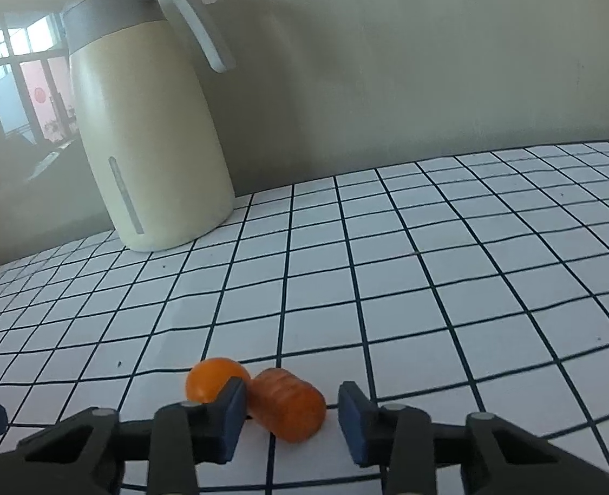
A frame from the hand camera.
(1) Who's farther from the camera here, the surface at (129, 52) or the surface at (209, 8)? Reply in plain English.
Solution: The surface at (209, 8) is the farther one.
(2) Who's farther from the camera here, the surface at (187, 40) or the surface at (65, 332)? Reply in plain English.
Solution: The surface at (187, 40) is the farther one.
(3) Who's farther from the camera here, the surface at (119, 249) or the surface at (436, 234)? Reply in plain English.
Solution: The surface at (119, 249) is the farther one.
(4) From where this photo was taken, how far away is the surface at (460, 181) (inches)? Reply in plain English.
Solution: About 14.5 in from the camera.
